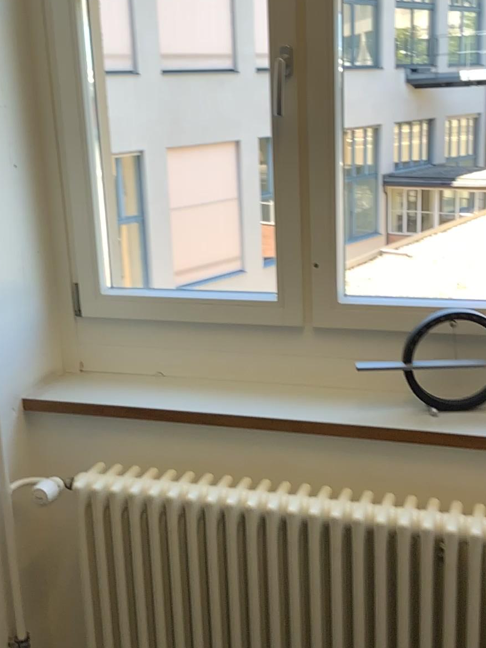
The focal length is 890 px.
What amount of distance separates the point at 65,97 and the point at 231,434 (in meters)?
0.90

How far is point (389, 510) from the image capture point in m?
1.80

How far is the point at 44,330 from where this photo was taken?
2.28 metres

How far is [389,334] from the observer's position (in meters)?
2.09

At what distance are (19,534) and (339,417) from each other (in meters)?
0.89

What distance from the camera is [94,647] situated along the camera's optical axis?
225 cm

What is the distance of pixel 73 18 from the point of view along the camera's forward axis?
6.88 feet

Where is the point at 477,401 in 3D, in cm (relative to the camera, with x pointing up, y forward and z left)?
(-17, 200, -53)

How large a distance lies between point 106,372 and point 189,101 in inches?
114

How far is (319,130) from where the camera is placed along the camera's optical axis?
1974mm

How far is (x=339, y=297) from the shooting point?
207 centimetres

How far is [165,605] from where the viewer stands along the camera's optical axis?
6.77ft

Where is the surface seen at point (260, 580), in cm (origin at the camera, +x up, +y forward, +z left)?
(-56, 195, -4)

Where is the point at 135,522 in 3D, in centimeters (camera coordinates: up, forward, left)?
(-45, 201, 24)

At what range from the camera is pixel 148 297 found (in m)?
2.27

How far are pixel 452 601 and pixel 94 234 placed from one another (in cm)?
122
